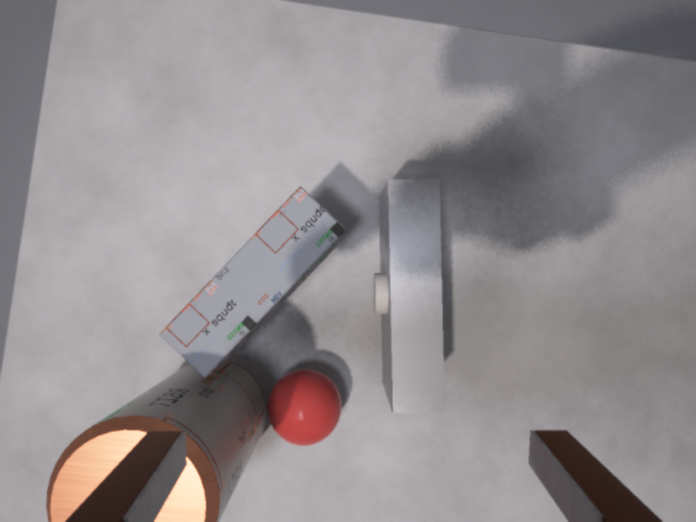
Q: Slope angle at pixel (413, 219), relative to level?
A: roughly 0 deg
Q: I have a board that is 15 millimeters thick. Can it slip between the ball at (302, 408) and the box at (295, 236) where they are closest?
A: yep
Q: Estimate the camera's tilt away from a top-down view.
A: roughly 1 deg
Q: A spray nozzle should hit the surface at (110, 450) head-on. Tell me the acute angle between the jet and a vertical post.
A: roughly 0 deg
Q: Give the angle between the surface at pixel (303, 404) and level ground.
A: roughly 20 deg
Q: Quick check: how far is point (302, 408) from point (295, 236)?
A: roughly 96 millimeters
